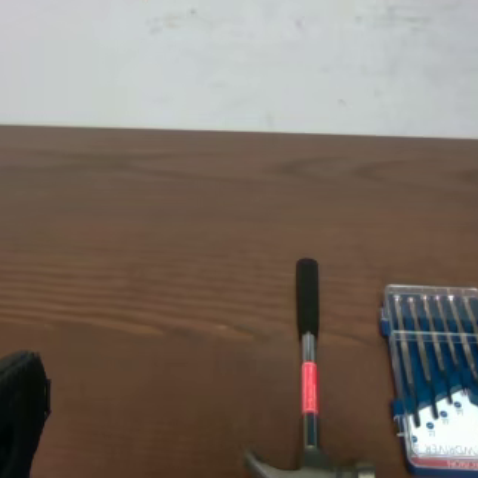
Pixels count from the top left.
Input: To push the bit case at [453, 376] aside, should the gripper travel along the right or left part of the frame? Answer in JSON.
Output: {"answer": "right"}
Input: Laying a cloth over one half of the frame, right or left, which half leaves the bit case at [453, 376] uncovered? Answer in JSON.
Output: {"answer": "left"}
